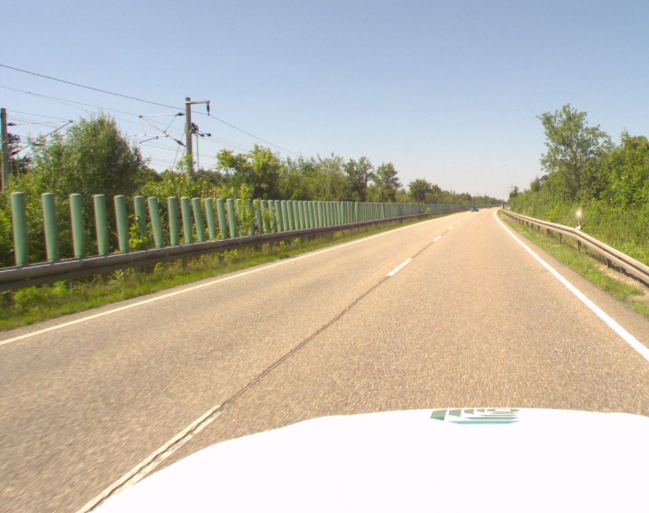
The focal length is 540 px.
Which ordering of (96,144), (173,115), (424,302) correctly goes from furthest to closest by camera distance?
(173,115)
(96,144)
(424,302)

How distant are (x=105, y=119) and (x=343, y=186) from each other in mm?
26492

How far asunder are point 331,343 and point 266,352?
27.0 inches

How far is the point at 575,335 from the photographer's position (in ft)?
19.4

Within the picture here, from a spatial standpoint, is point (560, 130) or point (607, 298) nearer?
point (607, 298)

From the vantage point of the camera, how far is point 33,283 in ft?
34.1

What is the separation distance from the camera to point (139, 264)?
513 inches

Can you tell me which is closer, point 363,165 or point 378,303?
point 378,303

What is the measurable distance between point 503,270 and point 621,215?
1069cm

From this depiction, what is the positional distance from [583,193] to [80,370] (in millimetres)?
29159

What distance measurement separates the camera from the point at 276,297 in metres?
10.1

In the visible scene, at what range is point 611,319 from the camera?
6.58 meters

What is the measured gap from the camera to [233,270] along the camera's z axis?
15.1m

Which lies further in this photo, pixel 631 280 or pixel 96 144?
pixel 96 144

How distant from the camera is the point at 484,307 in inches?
316

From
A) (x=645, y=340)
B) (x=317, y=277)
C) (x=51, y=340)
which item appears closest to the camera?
(x=645, y=340)

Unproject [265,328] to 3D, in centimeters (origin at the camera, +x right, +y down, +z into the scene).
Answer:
(-66, 89, 756)

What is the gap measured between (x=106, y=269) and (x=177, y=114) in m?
29.7

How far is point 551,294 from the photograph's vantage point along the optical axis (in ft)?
28.9

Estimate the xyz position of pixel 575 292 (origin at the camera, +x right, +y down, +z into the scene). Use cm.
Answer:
(434, 66, 880)

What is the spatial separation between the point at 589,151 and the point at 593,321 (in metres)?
29.6

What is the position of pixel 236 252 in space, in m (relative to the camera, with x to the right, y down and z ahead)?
(-2.47, -0.17, 18.29)

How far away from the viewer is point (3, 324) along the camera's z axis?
904 centimetres
